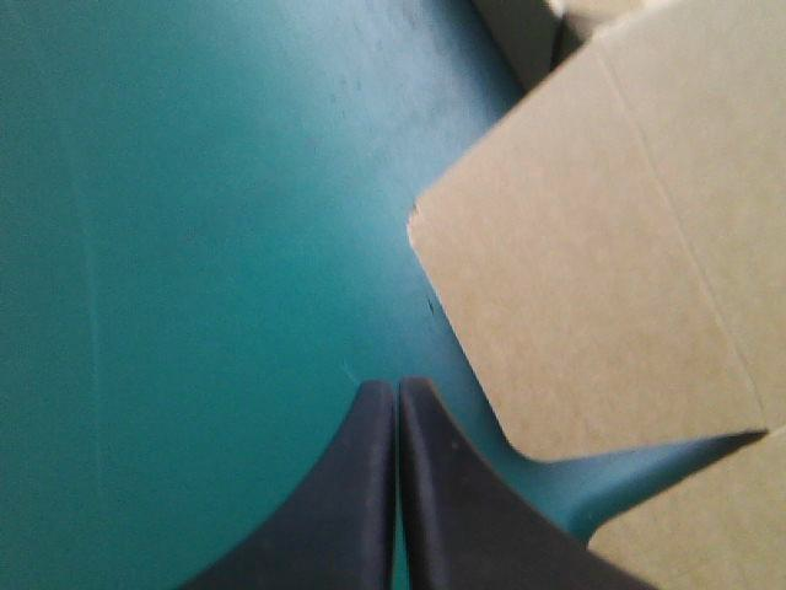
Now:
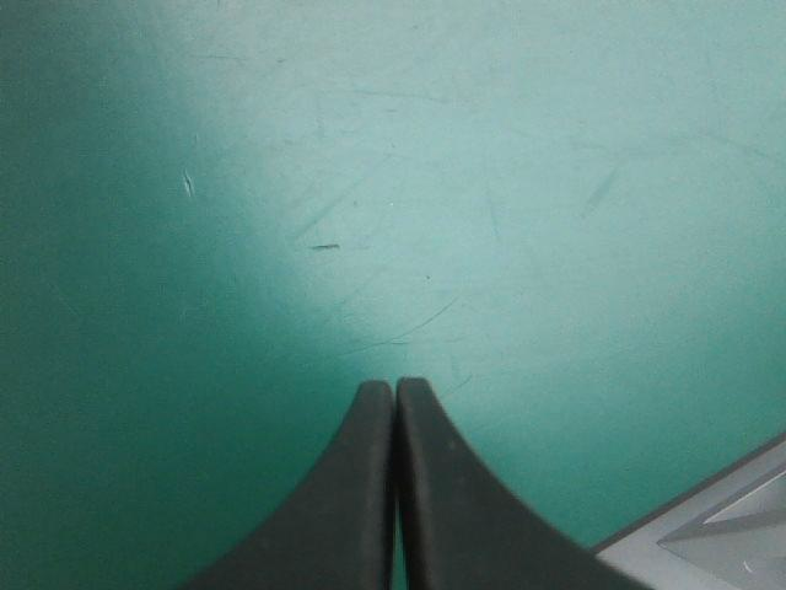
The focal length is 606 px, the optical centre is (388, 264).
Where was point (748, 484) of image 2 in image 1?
out of view
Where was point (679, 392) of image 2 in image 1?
out of view
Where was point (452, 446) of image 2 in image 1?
on the gripper
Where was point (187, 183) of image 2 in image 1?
[426, 302]
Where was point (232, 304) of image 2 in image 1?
[457, 385]
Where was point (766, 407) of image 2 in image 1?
out of view
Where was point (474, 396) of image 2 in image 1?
[636, 461]
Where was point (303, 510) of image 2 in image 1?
on the gripper
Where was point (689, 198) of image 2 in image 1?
out of view
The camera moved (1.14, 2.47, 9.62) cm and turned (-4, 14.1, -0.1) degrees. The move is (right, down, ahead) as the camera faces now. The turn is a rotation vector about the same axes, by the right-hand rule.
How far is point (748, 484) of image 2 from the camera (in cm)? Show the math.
In image 1: out of view, so can't triangulate
Estimated depth ≈ 20.4 cm
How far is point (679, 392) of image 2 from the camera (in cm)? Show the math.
In image 1: out of view, so can't triangulate
Estimated depth ≈ 20.8 cm
